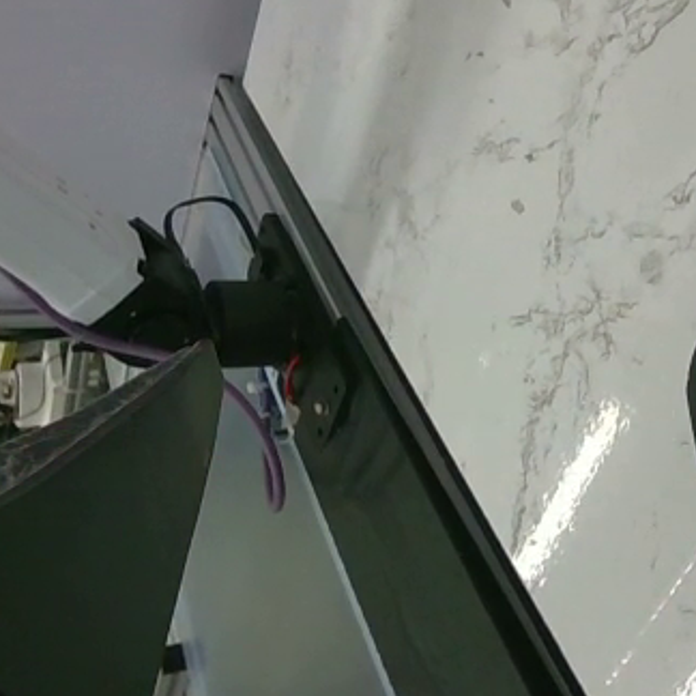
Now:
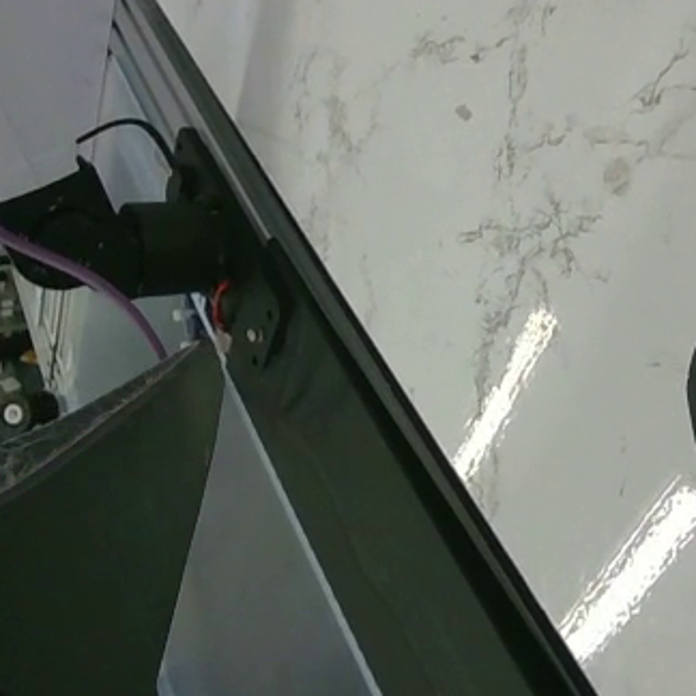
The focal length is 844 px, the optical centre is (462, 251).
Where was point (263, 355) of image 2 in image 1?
[328, 427]
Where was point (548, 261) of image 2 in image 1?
[590, 344]
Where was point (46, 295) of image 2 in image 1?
[131, 366]
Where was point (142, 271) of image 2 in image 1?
[222, 345]
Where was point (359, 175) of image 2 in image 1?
[423, 260]
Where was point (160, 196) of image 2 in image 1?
[242, 275]
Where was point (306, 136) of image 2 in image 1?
[376, 224]
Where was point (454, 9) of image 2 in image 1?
[511, 114]
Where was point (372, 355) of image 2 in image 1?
[429, 430]
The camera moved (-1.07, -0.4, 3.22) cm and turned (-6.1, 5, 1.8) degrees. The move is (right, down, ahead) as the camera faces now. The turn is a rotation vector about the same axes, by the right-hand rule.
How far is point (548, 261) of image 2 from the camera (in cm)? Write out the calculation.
Match in image 1: (590, 344)
Lens distortion: small
Corrected for the turn = (590, 344) rotated by (6.1, -5, -1.8) degrees = (516, 250)
Parallax in x = 516 - 548 = -32 px
Pixels from centre = 516 - 462 = 54 px
Depth = (focal length × move right - pixels from centre × move ahead) / parallax = (844 × (-1.07) - 54 × 3.22) / (-32) = (-903.08 - 173.88) / (-32) = -1076.96 / (-32) = 33.7 cm
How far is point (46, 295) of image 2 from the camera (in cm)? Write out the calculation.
Match in image 1: (131, 366)
Lens distortion: small
Corrected for the turn = (131, 366) rotated by (6.1, -5, -1.8) degrees = (49, 290)
Parallax in y = 290 - 295 = -5 px, too small to triangulate
Depth by eye ≈ 104.7 cm
